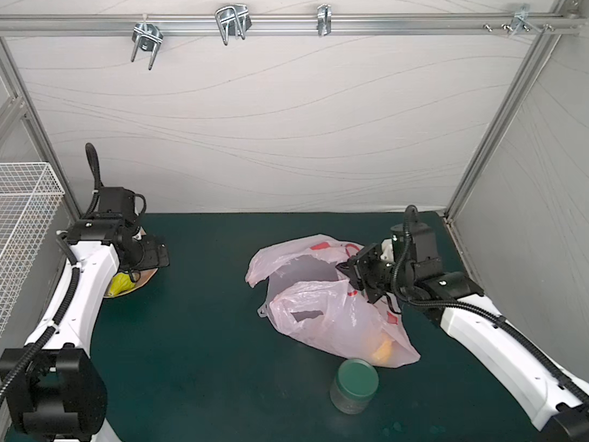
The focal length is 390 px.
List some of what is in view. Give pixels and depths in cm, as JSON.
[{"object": "clear jar green lid", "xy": [351, 394], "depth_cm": 77.7}]
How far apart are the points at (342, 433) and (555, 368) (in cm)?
47.7
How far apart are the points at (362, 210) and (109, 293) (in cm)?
78.3
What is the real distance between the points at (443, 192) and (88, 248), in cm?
107.1
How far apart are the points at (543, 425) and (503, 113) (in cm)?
83.3
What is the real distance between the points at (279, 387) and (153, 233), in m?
0.545
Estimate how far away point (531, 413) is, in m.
0.463
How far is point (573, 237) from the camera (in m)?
0.820
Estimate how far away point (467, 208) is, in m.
1.226
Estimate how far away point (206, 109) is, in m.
0.988
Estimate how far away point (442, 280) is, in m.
0.597
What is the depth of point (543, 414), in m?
0.444
